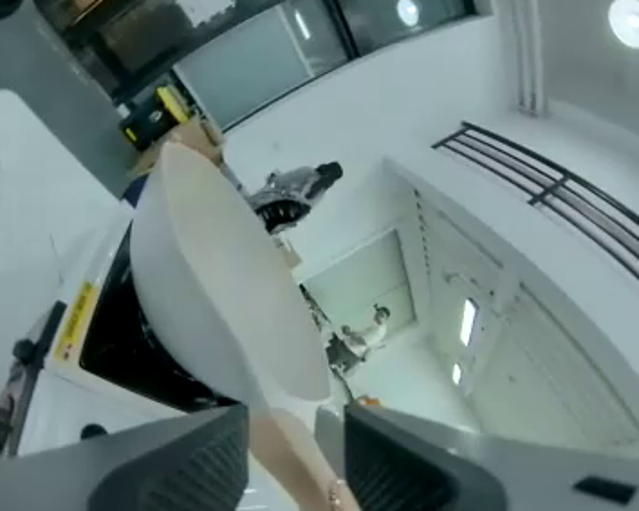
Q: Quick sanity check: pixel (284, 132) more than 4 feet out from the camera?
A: yes
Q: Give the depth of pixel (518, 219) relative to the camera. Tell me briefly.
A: Roughly 6.4 feet from the viewpoint.
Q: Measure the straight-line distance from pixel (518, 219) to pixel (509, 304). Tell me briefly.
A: ~3.3 feet
